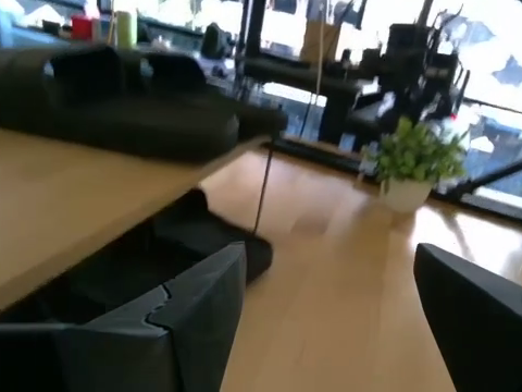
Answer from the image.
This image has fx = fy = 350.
Q: If I'm looking through this camera, how far away is the plank located at (58, 191)? I need it in inches. Format: JSON
A: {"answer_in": 8.1}
Q: Need to know: does aligning with the plank located at (58, 191) require a leftward move of the jaws? Format: JSON
A: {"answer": true}
